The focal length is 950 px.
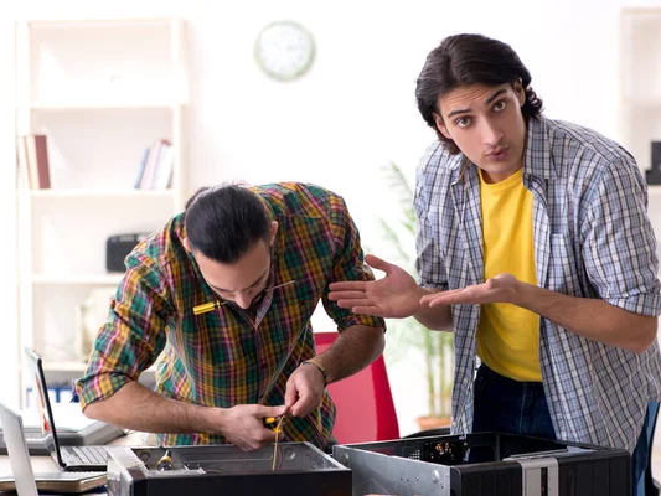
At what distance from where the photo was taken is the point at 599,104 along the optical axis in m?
5.01

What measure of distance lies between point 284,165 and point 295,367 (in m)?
3.12

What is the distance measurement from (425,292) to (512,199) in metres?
0.28

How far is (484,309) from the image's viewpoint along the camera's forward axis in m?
2.12

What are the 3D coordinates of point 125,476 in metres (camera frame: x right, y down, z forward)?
(-0.31, 0.35, 1.44)

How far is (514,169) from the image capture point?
6.74ft

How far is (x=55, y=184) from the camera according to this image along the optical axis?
5.23m

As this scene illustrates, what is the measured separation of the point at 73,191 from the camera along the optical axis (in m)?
4.94

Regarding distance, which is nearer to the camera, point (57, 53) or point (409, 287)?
point (409, 287)

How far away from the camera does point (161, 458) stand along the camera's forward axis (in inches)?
64.1

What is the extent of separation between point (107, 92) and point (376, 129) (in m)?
1.49

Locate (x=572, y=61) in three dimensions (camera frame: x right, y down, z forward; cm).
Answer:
(128, -99, 501)

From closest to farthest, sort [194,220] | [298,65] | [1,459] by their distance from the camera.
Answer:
[194,220]
[1,459]
[298,65]

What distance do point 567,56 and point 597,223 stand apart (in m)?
3.36

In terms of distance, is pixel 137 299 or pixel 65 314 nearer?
pixel 137 299

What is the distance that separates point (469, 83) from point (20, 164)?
3.60 metres

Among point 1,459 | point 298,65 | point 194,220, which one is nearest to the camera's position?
point 194,220

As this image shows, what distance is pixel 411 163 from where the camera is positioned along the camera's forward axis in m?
5.14

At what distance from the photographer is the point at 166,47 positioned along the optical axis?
5175 mm

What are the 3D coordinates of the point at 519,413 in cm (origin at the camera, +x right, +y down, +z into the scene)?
(41, 36, 205)

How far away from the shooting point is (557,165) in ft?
6.44

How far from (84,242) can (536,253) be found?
3723 millimetres

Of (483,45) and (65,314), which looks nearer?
(483,45)
